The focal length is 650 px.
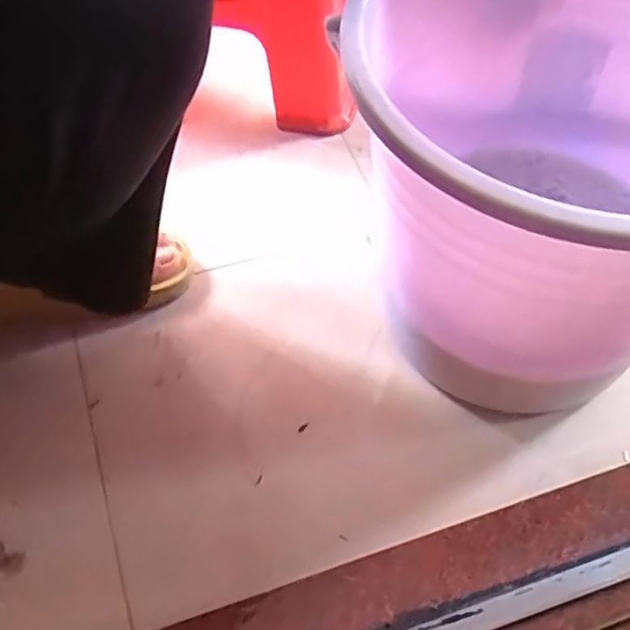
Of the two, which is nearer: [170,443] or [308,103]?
[170,443]

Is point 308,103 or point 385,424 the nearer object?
point 385,424

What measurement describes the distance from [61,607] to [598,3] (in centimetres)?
56.1

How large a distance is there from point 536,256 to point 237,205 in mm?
397

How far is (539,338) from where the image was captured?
0.39 m

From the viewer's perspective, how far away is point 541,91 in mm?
546

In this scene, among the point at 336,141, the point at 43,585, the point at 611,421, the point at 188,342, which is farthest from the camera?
the point at 336,141

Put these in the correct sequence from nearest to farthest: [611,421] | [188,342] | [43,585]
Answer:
[43,585]
[611,421]
[188,342]

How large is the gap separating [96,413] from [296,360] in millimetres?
166

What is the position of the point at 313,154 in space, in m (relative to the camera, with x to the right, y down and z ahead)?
(0.001, -0.159, 0.711)

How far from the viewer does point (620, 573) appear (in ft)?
1.34

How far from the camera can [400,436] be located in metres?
0.50

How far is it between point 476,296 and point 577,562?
200mm

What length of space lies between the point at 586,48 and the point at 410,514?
0.36m

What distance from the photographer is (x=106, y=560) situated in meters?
0.45

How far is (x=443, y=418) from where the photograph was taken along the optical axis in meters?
0.51

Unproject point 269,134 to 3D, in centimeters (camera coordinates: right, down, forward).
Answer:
(-4.6, -18.4, 73.5)

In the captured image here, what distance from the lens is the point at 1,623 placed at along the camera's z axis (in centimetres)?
42.6

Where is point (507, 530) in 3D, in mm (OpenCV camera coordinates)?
(138, 155, 438)

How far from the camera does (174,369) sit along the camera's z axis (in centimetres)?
55.1

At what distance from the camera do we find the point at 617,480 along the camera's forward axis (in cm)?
45.4

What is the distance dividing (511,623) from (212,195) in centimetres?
48.8

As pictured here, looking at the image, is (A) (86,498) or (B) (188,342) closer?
(A) (86,498)
